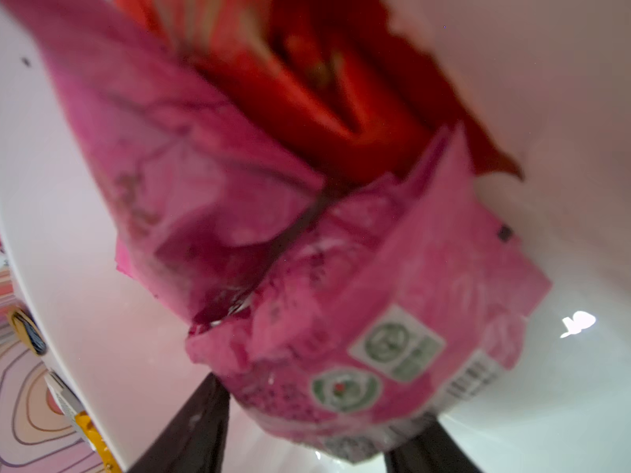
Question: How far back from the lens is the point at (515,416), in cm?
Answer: Approx. 8.8cm

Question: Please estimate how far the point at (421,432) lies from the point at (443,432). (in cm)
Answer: Approx. 0.7cm

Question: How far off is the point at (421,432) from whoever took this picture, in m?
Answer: Approx. 0.065m

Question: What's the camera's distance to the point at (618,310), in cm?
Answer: Approx. 6.8cm

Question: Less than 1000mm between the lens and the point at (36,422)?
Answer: Yep

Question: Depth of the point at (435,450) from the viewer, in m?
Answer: Approx. 0.061m

